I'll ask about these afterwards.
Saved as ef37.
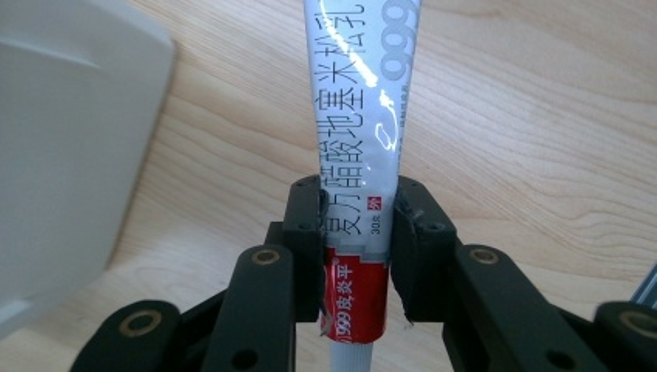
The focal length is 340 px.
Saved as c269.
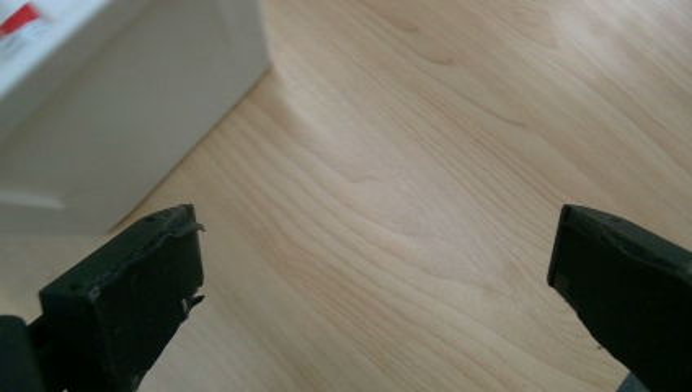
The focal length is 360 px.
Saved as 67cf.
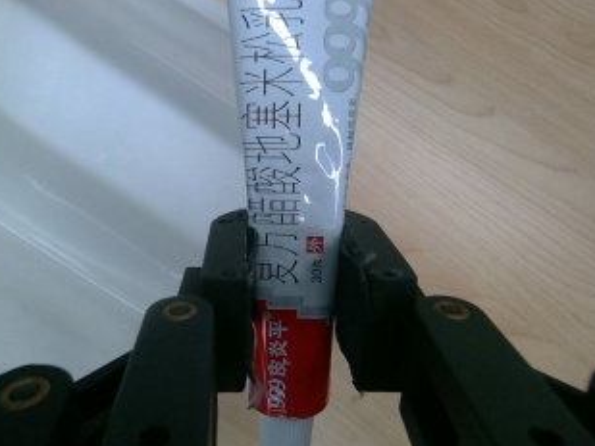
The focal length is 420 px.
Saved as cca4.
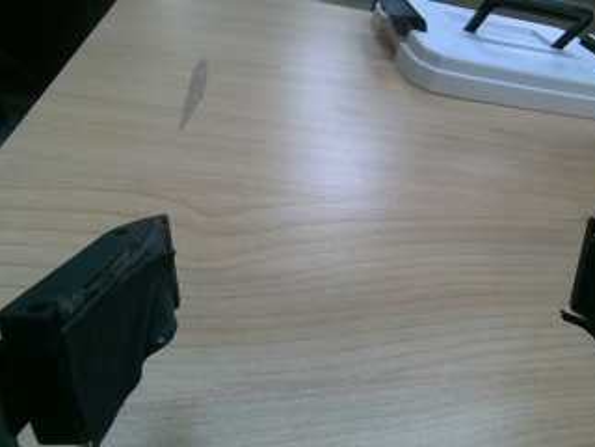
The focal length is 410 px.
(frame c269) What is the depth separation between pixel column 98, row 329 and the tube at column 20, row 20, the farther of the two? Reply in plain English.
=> Just about 16 centimetres.
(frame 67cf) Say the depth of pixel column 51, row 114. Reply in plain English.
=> I'd say 25 centimetres.
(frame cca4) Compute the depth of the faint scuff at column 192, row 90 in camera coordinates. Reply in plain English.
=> It's 30 centimetres away.
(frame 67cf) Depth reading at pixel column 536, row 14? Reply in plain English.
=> Maybe 26 centimetres.
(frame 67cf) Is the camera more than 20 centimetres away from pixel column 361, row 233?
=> No.
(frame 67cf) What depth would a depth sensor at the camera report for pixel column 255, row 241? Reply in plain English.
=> It's about 9 centimetres away.
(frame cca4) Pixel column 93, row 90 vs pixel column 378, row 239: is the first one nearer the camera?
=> No.
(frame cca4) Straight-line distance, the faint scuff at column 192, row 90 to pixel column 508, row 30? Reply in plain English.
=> I'd say 35 centimetres.
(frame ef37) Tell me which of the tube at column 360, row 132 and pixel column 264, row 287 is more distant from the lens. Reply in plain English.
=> Probably the tube at column 360, row 132.
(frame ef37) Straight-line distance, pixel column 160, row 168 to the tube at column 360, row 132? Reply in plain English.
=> roughly 15 centimetres
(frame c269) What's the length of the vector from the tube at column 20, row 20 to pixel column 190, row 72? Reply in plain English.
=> Around 15 centimetres.
